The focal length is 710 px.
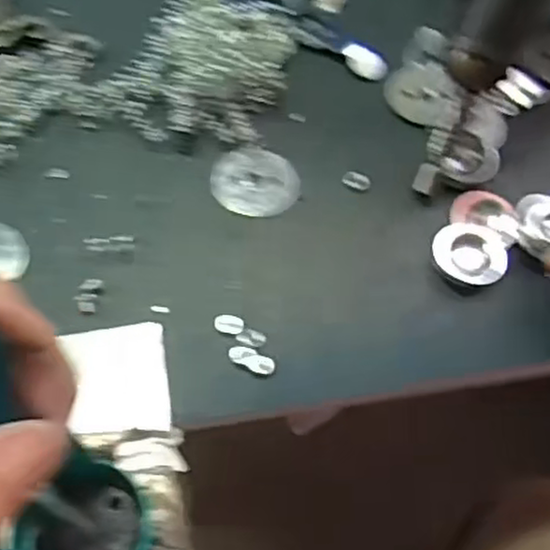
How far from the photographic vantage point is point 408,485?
0.946 metres

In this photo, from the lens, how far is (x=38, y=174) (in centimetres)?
42.9

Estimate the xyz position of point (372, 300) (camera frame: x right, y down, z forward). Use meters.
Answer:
(0.054, 0.014, 0.394)

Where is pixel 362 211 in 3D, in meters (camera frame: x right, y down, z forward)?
(0.051, -0.037, 0.420)

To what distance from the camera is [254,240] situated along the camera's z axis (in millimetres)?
411

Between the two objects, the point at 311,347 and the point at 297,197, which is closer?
the point at 311,347

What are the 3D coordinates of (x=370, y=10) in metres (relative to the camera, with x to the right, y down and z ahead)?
(0.066, -0.181, 0.494)

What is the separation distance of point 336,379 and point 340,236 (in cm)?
8.5

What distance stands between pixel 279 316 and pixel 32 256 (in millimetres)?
142

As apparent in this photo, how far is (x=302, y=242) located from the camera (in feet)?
1.349

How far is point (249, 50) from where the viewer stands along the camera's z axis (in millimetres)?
459

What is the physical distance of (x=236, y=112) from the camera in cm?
44.1

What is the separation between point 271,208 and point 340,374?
0.354ft

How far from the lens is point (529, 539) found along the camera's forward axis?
49.5cm

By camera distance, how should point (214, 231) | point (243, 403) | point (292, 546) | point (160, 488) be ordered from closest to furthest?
point (160, 488)
point (243, 403)
point (214, 231)
point (292, 546)

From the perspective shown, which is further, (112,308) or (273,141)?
(273,141)

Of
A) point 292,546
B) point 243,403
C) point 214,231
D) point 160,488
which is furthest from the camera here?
point 292,546

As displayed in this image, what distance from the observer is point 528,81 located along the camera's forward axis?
475 mm

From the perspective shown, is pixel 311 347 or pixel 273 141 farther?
pixel 273 141

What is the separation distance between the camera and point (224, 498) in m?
0.838

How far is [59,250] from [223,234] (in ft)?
0.300

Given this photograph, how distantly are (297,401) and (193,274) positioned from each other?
0.093m

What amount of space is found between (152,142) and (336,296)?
0.484ft
